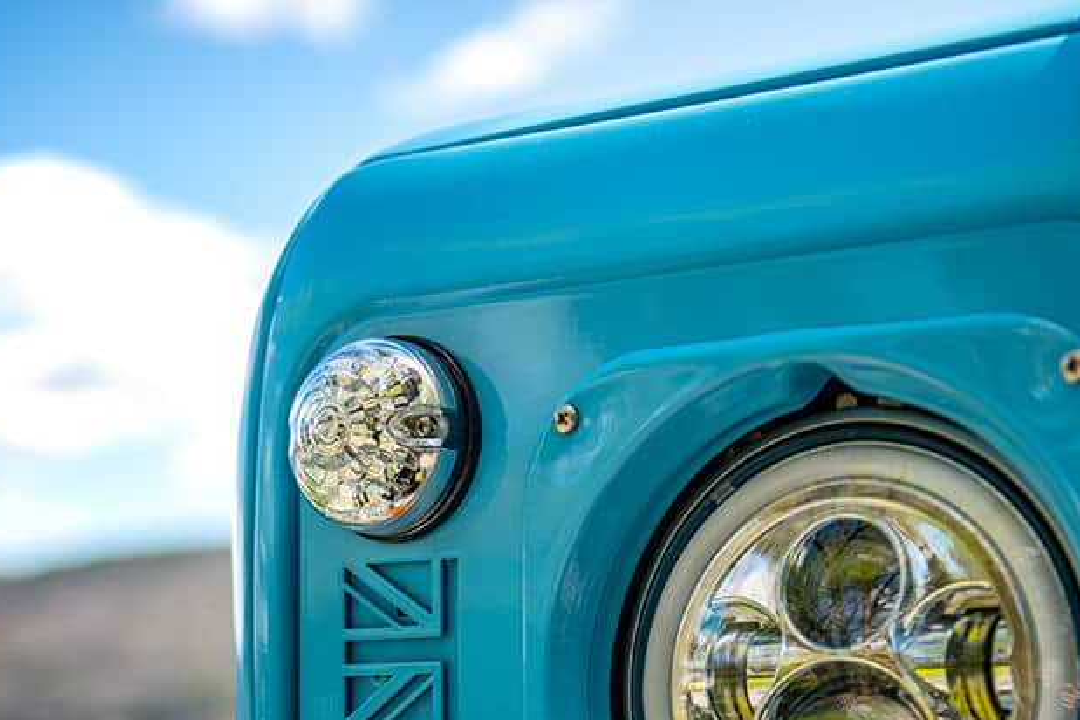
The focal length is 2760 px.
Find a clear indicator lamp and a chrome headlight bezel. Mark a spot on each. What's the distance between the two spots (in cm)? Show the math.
Clear indicator lamp: at (381, 436), depth: about 101.7 cm
Chrome headlight bezel: at (1038, 663), depth: about 91.8 cm
Gap in the image plane: about 23.7 cm
Depth gap = 101.7 - 91.8 = 9.9 cm
Distance = sqrt(gap in the image plane^2 + depth gap^2) = sqrt(23.7^2 + 9.9^2) = 25.7 cm
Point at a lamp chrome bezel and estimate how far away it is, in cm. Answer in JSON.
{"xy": [656, 701], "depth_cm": 99.9}
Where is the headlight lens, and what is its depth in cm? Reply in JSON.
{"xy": [857, 687], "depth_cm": 95.6}
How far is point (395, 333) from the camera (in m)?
1.04
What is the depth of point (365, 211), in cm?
106.6
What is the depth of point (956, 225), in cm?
92.9
